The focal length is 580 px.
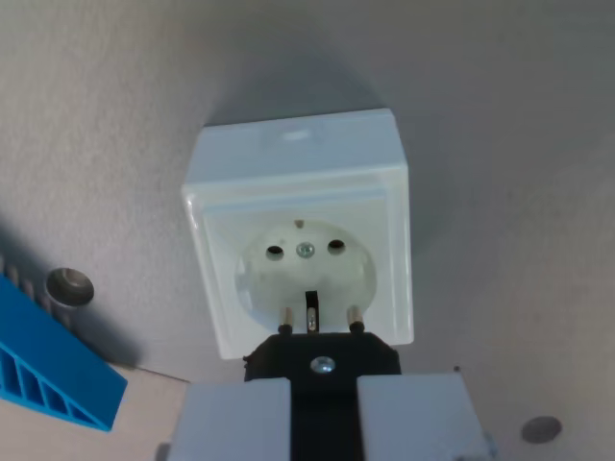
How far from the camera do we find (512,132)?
0.635ft

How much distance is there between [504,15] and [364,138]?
55 millimetres

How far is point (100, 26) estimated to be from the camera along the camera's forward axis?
0.18m

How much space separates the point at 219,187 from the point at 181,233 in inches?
2.51

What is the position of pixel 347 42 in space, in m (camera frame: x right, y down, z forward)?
(0.012, -0.061, 0.180)

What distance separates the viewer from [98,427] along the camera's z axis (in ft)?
0.72

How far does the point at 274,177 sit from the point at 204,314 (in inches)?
3.70

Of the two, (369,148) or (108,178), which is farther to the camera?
(108,178)

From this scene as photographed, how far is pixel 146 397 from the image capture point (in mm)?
255

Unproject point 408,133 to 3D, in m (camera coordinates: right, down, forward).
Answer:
(0.033, -0.036, 0.194)

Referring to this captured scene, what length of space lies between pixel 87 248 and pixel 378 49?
0.12 m

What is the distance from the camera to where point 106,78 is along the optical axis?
187mm

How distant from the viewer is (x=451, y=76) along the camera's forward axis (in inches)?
7.27

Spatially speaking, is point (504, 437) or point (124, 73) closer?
point (124, 73)

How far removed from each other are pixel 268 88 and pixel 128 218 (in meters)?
0.07

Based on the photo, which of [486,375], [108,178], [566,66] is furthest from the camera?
[486,375]

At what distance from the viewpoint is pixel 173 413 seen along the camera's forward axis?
26.0 cm

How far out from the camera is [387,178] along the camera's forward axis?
0.15 m

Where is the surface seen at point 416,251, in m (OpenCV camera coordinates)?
(0.040, 0.003, 0.217)

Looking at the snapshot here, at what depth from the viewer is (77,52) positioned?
183 mm

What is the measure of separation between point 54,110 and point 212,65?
54 mm

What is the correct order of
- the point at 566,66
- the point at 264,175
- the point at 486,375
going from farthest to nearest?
the point at 486,375, the point at 566,66, the point at 264,175
